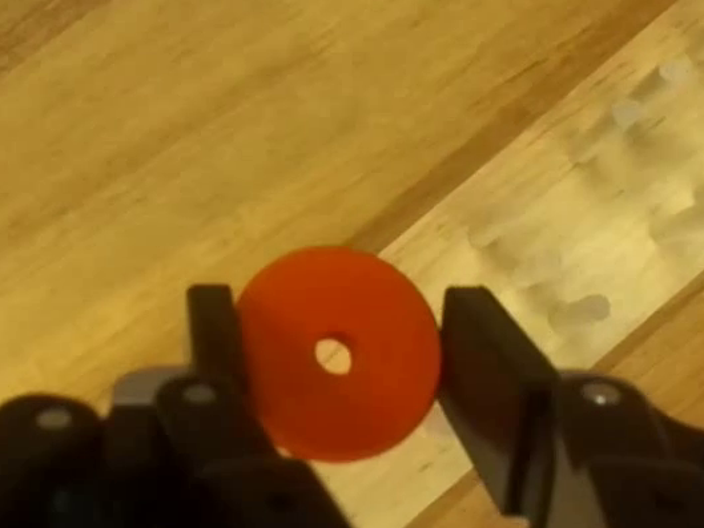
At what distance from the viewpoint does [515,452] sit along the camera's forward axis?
0.143 m

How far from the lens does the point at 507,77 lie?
27.8 cm

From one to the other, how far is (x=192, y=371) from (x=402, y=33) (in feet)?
0.546

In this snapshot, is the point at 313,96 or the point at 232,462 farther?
the point at 313,96

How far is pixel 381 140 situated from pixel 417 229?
0.095 ft

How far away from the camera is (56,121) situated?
268 millimetres

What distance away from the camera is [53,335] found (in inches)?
10.14

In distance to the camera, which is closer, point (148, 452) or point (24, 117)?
point (148, 452)

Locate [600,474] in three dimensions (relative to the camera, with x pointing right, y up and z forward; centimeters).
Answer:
(2.5, -2.2, 10.9)

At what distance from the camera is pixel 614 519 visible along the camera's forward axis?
0.333 ft

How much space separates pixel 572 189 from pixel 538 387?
0.424 feet

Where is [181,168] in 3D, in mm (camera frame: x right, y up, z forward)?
(-47, 27, 268)

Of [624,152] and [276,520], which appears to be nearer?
[276,520]

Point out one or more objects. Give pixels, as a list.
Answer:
- orange ring (338, 412)

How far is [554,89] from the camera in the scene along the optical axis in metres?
0.278

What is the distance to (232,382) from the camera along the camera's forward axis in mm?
131

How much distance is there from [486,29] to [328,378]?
0.501 ft

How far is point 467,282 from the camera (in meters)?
0.258
